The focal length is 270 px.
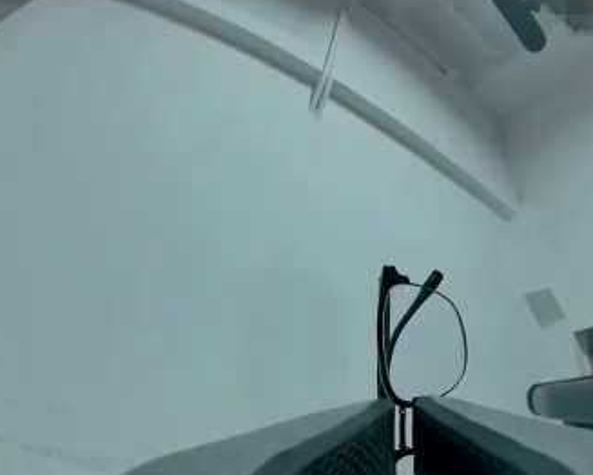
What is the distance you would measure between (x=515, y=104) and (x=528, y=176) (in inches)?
26.16

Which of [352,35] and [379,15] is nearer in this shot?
[352,35]

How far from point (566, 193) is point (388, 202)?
1.19m

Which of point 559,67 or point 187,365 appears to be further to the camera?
point 559,67

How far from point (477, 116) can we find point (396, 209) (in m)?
1.32

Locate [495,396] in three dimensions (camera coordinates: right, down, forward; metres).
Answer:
(0.651, 0.558, 0.674)

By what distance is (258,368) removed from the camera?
0.49 m

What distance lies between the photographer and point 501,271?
0.99 m

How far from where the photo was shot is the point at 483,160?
4.089 feet

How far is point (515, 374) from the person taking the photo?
76.3 cm

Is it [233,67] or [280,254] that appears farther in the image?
[233,67]

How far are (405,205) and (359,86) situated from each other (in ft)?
1.59

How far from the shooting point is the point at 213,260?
553 mm

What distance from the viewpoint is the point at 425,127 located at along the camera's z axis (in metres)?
1.06

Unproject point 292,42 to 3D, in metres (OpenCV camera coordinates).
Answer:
(-0.052, -0.660, 0.875)

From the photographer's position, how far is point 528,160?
1341 mm

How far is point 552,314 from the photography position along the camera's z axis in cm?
89.6

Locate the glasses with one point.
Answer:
(412, 332)
